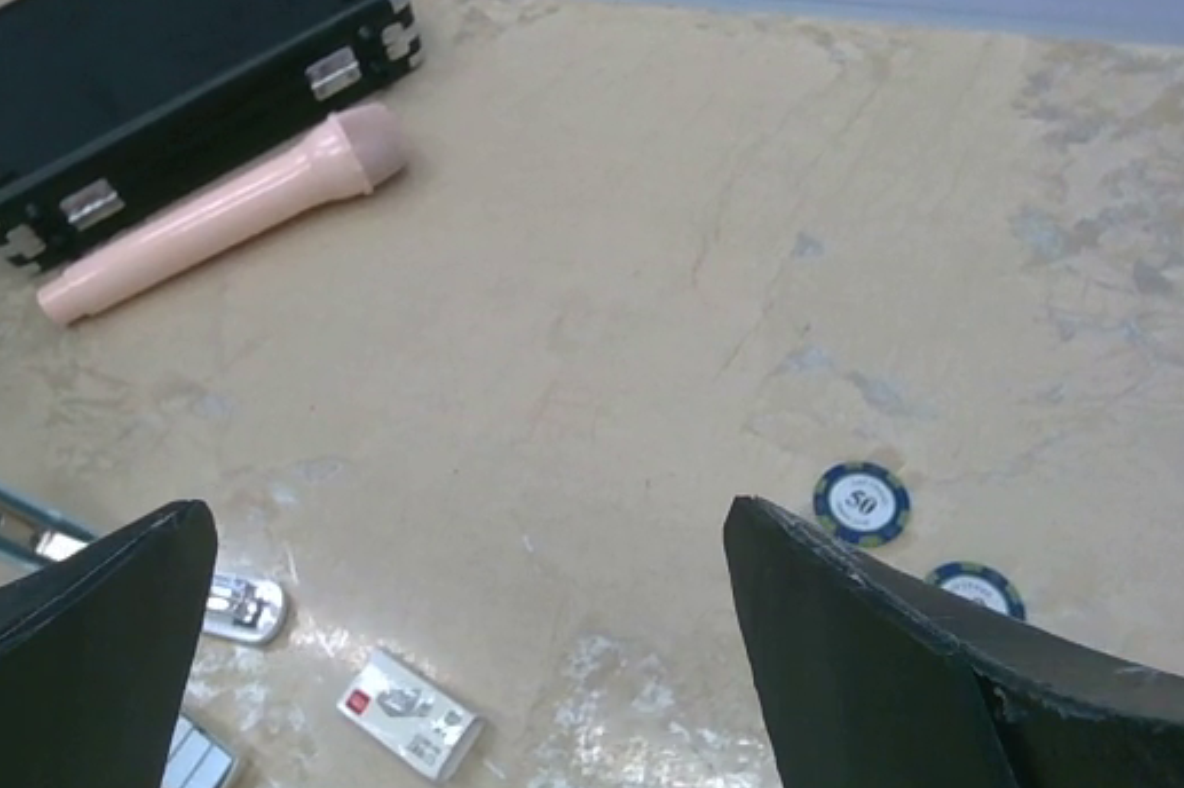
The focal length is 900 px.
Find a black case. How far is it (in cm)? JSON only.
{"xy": [204, 42], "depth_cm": 55.8}
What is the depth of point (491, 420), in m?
0.45
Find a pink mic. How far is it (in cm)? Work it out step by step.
Pixel: (351, 150)
Edge pixels: (39, 291), (397, 133)
Apparent size = sqrt((397 - 39)^2 + (291 - 133)^2) = 391 px
Physical size: about 22.9 cm
Depth = focal length * physical size / apparent size = 900 * 22.9 / 391 = 52.7 cm
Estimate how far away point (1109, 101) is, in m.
0.48
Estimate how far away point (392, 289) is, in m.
0.51
